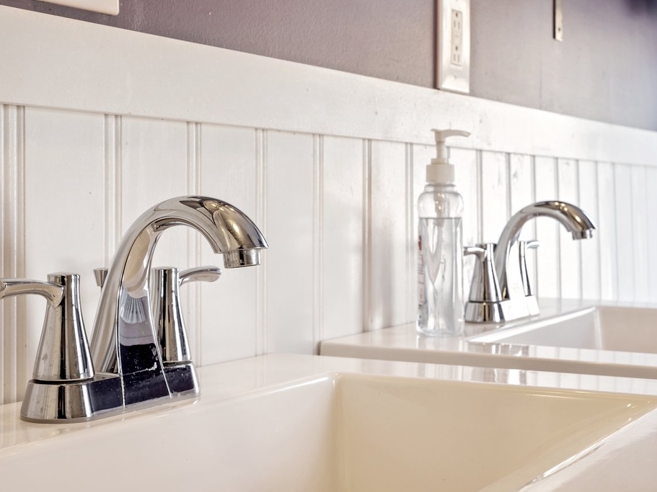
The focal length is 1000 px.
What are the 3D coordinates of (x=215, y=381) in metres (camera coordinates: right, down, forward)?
(-0.09, 0.11, 0.82)

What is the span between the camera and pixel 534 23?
1528 mm

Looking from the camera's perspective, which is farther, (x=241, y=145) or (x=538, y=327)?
(x=538, y=327)

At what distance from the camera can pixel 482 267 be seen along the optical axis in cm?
121

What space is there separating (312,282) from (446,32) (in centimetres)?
43

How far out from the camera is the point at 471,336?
108 centimetres

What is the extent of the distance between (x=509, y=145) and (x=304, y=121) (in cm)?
49

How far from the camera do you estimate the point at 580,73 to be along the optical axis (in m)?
1.69

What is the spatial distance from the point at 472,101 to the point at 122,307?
29.8 inches

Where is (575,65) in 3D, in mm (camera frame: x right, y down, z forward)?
(416, -304, 1670)

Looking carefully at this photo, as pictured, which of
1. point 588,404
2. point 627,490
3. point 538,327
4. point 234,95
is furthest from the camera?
point 538,327

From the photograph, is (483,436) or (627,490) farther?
(483,436)

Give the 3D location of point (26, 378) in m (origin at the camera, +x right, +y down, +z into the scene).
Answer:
(-0.22, 0.10, 0.75)

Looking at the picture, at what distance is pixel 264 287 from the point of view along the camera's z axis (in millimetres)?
985

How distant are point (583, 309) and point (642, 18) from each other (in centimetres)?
85

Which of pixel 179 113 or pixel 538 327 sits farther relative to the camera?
pixel 538 327

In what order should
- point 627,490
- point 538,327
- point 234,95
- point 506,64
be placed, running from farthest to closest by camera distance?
1. point 506,64
2. point 538,327
3. point 234,95
4. point 627,490

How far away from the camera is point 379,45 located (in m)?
1.17

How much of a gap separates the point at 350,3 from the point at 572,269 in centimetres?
70

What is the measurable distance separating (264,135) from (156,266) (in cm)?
21

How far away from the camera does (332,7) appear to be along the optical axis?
1.09 metres

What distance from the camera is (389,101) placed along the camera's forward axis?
45.7 inches

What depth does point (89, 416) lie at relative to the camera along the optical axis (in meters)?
0.67
